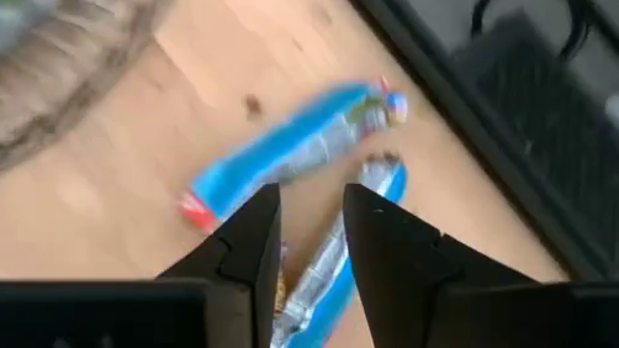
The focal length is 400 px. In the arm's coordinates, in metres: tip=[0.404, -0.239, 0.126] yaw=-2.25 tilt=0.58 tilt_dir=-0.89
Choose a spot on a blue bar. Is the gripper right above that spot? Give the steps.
Blue bar: at (291, 158)
Going straight down, the gripper lands at: (264, 205)
Offset right in the image: about 0.012 m
Offset up in the image: about 0.024 m
Image right, in the arm's axes = (cos(yaw), sin(yaw)) = (cos(-2.25), sin(-2.25)) = (-0.628, -0.778)
Image up, in the arm's axes = (-sin(yaw), cos(yaw)) = (0.778, -0.628)
Move = offset right * image right + offset up * image up = 0.012 * (-0.628, -0.778) + 0.024 * (0.778, -0.628) = (0.011, -0.024) m
New position = tip + move = (0.404, -0.239) + (0.011, -0.024) = (0.415, -0.263) m
Length of the move = sqrt(0.011^2 + (-0.024)^2) = 0.026 m
Lined up (within 0.02 m)? 0.026 >= 0.02, so no
